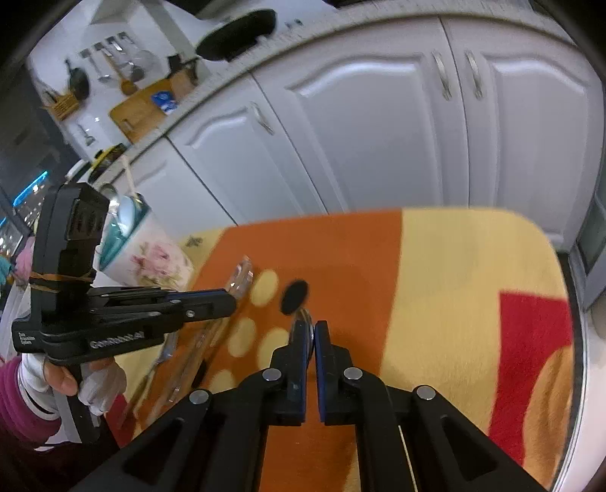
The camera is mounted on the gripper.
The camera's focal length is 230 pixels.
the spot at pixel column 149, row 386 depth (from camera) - 215 mm
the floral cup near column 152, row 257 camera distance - 253 mm
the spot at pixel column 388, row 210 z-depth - 223 mm
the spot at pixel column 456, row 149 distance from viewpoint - 400 mm
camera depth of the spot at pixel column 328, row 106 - 440 mm
